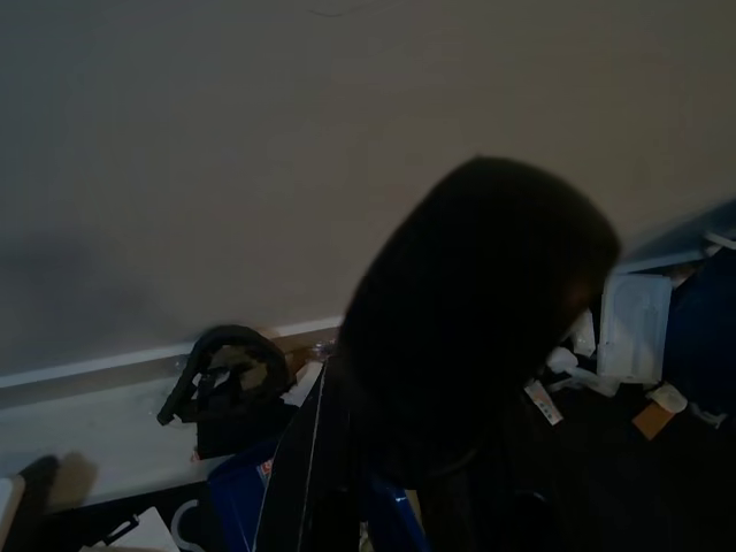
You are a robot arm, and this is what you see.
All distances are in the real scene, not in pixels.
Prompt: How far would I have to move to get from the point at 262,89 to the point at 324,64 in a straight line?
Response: around 4.5 cm

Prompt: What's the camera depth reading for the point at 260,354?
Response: around 61.5 cm

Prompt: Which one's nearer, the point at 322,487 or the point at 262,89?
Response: the point at 322,487

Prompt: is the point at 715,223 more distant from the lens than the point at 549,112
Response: yes

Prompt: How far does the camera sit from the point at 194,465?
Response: around 62.8 cm

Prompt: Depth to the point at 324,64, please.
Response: around 31.0 cm

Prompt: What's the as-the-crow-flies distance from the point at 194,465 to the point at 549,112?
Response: around 60.3 cm

